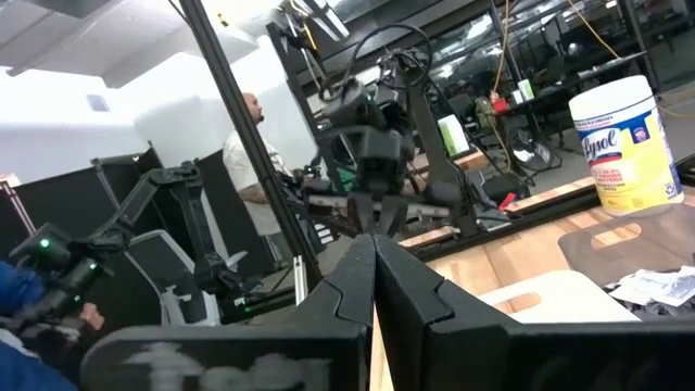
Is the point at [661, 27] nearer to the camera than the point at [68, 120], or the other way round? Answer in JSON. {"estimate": "point at [68, 120]"}
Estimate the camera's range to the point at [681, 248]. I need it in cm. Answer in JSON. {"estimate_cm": 41}
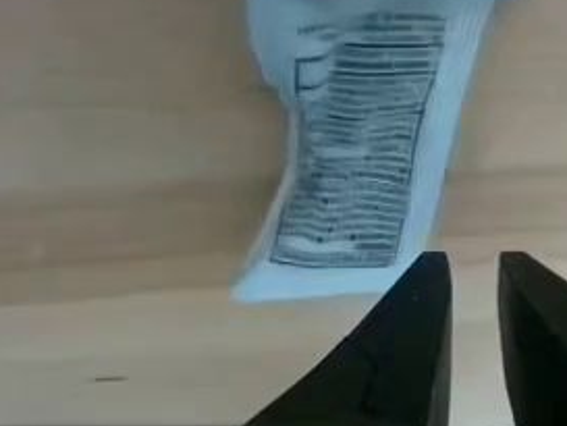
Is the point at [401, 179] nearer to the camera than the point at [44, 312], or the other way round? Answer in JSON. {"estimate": "point at [401, 179]"}
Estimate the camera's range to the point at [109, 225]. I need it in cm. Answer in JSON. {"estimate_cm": 12}
